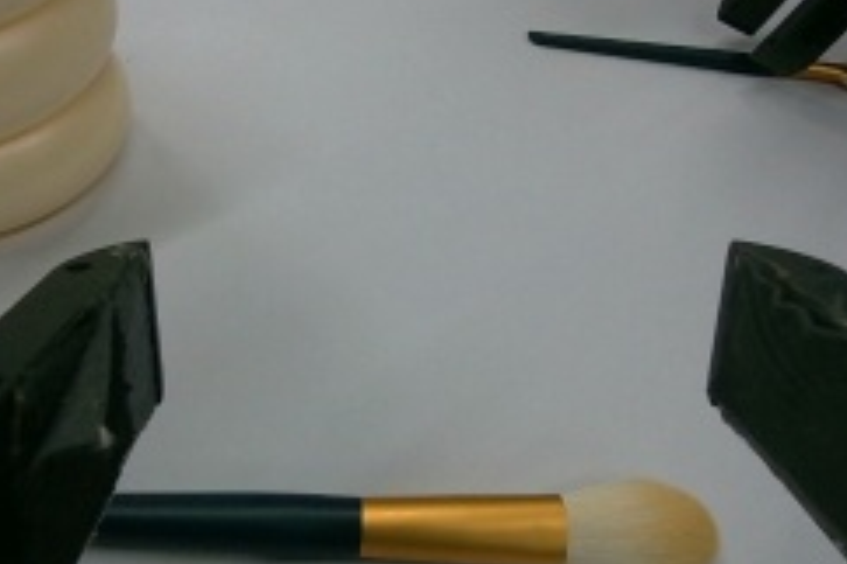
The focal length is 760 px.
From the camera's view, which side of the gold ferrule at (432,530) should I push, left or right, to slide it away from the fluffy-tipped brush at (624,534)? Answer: right
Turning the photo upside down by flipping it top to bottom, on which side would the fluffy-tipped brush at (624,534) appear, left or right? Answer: right
